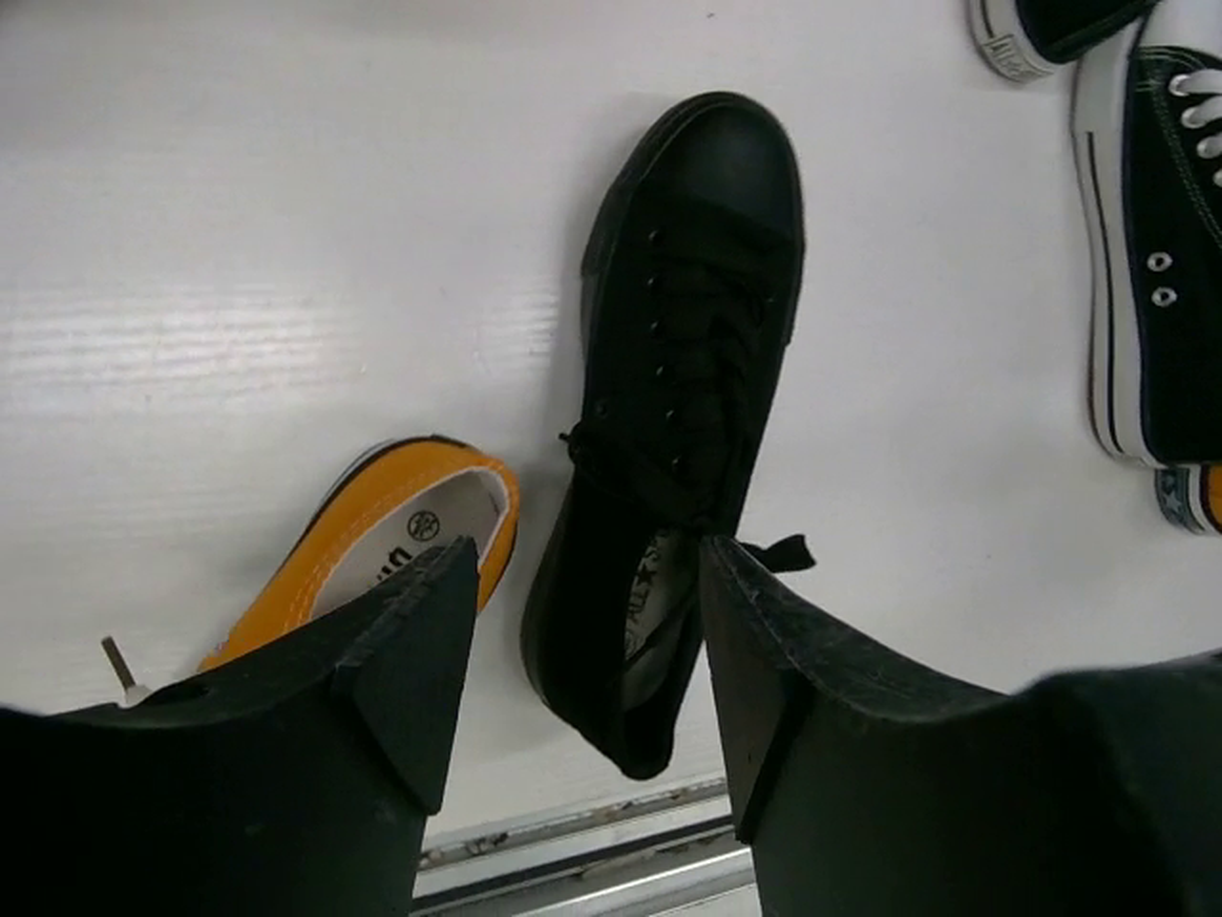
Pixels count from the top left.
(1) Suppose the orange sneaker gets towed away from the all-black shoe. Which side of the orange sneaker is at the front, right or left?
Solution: left
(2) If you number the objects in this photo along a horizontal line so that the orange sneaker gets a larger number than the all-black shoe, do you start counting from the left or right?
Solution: right
